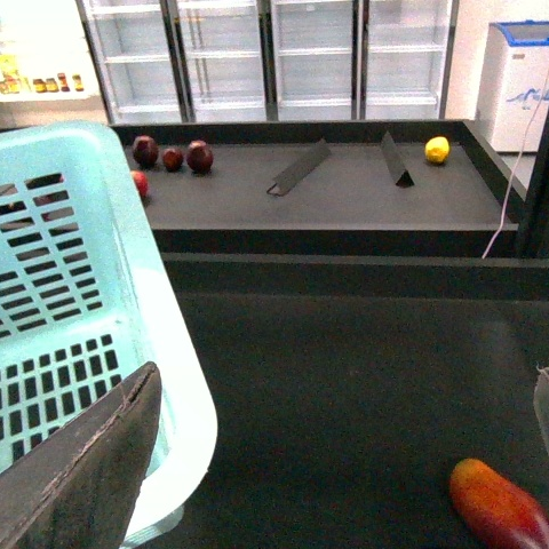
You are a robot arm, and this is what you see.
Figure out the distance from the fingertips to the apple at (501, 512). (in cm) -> 42.0
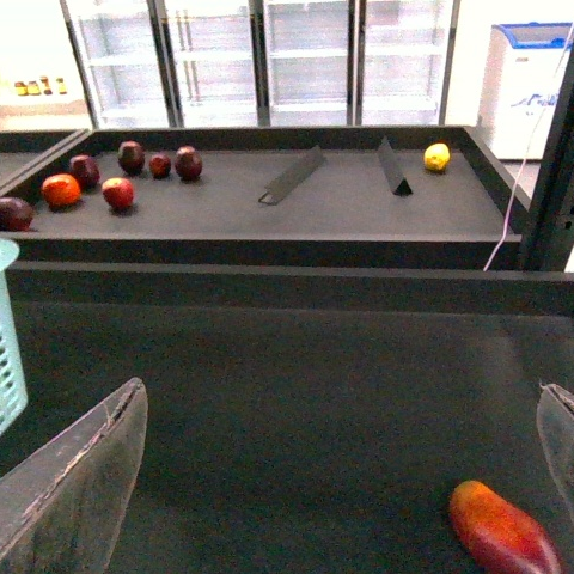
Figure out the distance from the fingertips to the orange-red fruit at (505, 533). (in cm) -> 42.2
